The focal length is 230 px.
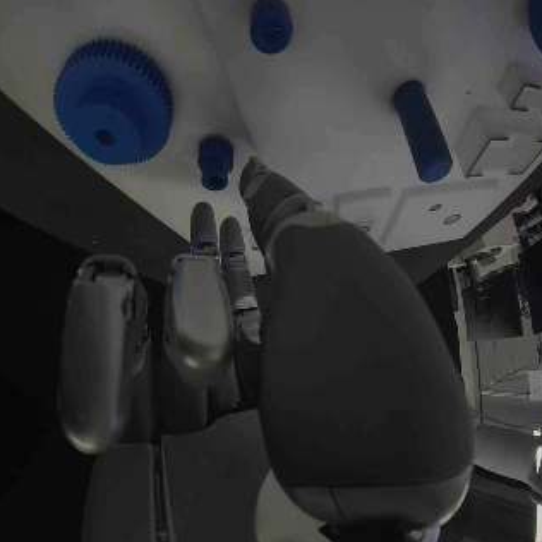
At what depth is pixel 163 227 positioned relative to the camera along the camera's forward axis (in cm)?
21.7

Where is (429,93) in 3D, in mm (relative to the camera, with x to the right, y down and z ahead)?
(78, -71, 85)

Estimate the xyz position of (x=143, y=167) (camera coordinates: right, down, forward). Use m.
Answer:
(-0.088, -0.057, 0.139)

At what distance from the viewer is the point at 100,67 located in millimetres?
65

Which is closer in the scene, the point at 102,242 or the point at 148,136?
the point at 148,136

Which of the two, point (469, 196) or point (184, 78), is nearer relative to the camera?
point (184, 78)

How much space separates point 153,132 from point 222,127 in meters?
0.04

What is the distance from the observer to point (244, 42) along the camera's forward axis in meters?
0.07

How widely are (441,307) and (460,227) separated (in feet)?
4.32

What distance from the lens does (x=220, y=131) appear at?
0.12 metres

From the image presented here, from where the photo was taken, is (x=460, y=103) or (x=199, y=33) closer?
(x=199, y=33)

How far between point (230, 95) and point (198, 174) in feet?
0.20

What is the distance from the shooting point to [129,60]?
7.0cm

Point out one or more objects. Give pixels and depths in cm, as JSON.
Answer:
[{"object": "blue gear", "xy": [112, 103], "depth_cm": 7.5}, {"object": "small blue peg", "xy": [216, 158], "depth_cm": 12.3}]

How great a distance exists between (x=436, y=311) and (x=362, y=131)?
1527mm

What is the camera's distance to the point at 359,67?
7.9 cm

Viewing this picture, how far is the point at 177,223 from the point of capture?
211 mm

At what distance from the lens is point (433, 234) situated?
10.43 inches
